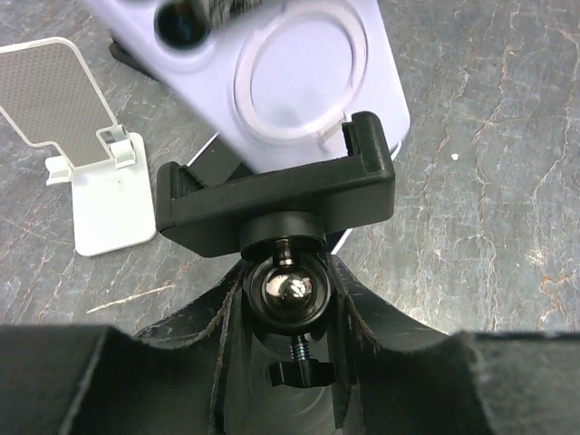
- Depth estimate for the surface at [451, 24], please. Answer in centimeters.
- Approx. 39.7cm
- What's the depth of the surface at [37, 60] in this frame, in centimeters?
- Approx. 22.0cm
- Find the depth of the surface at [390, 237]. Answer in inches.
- Approx. 11.8in
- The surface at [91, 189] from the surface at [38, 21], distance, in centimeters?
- Approx. 24.1cm
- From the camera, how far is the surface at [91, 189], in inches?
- Approx. 12.0in
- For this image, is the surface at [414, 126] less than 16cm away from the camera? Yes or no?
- No
